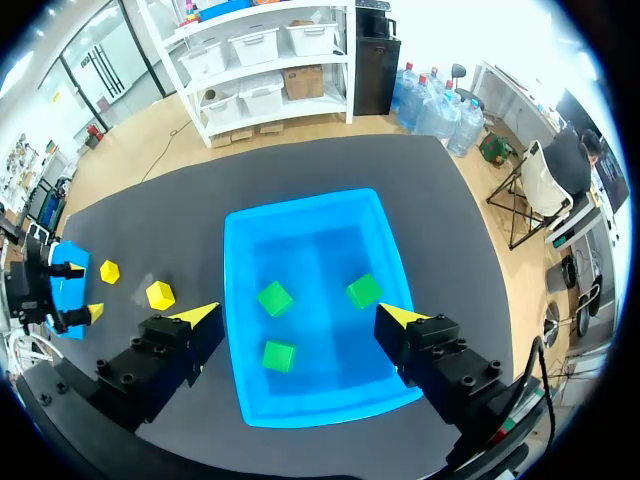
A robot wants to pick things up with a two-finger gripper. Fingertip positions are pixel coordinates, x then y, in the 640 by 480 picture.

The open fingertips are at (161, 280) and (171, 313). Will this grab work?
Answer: Yes

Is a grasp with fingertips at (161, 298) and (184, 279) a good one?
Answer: No

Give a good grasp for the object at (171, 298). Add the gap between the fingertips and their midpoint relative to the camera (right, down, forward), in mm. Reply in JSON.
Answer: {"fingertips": [[161, 273], [171, 321]], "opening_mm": 78, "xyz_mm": [-212, 94, 254]}

